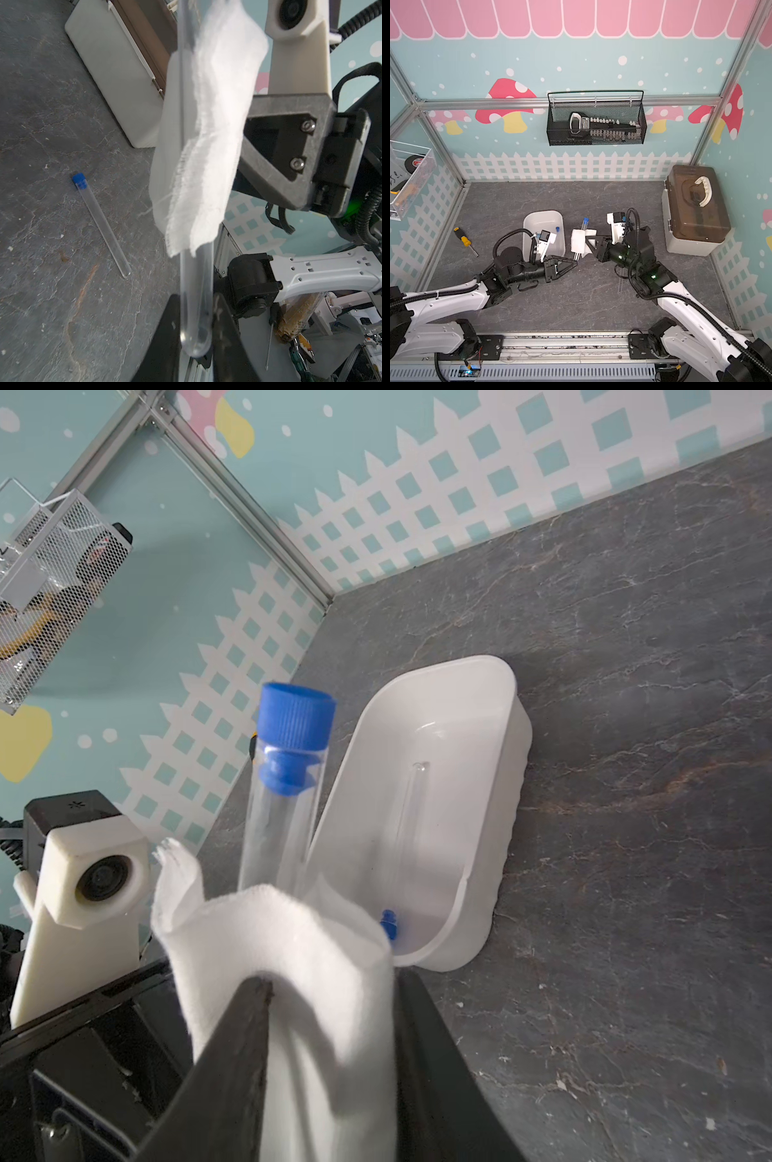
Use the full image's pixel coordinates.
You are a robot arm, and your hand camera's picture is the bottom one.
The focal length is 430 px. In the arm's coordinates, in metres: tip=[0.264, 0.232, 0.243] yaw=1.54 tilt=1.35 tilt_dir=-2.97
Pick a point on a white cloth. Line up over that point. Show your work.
White cloth: pixel (316, 945)
Going straight down, the gripper lands at: (643, 1148)
Gap right in the picture ≈ 0.015 m, ignoring height (the point only appears left of the landing spot because of the viewpoint)
Gap up in the picture ≈ 0.002 m
Picture right, in the arm's axes = (cos(yaw), sin(yaw)) = (cos(1.54), sin(1.54)) = (0.031, 1.000)
Picture up, in the arm's axes = (-sin(yaw), cos(yaw)) = (-1.000, 0.031)
Move = gap right · picture right + gap up · picture up = 0.015 · (0.031, 1.000) + 0.002 · (-1.000, 0.031) = (-0.002, 0.015) m
Target = tip + move = (0.264, 0.232) + (-0.002, 0.015) = (0.262, 0.247) m
Length of the move = √((-0.002)² + 0.015²) = 0.015 m
Lined up to begin with (within 0.02 m)? 0.015 < 0.02, so yes
